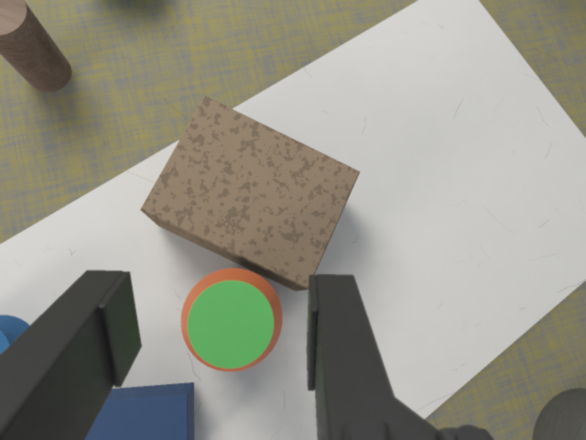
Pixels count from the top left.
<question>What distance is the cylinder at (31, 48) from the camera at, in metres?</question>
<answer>Close to 0.225 metres.</answer>
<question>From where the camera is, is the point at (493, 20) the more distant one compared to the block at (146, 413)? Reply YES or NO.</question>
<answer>YES</answer>
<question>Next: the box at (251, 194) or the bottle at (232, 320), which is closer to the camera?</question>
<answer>Closer: the bottle</answer>
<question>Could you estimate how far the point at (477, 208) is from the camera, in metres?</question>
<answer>Maybe 0.286 metres.</answer>
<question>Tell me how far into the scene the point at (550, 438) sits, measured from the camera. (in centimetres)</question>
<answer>Around 25.0 centimetres.</answer>
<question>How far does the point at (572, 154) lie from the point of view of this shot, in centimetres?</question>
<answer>30.4 centimetres from the camera.</answer>
